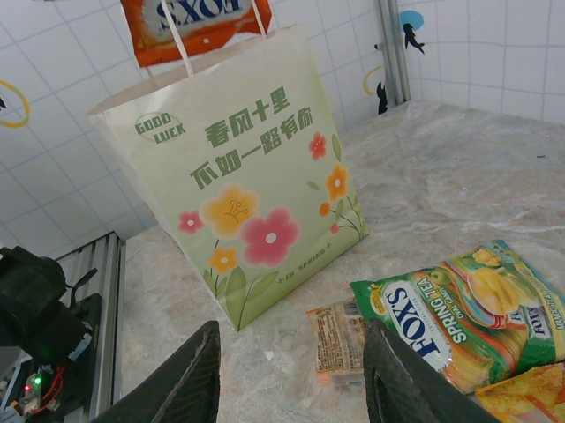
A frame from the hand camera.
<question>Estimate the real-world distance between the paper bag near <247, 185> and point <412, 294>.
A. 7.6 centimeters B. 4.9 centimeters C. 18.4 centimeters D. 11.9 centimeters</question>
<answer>C</answer>
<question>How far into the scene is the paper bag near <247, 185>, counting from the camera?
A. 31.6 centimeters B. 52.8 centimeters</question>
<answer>A</answer>
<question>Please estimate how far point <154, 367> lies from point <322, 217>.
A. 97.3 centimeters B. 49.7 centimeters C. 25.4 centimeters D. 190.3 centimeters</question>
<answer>C</answer>
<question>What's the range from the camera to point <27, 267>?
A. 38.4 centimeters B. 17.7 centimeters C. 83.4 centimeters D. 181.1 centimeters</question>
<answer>A</answer>
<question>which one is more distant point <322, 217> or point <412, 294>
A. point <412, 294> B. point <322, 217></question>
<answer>B</answer>
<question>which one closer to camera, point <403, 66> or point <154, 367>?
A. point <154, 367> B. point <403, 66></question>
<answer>A</answer>
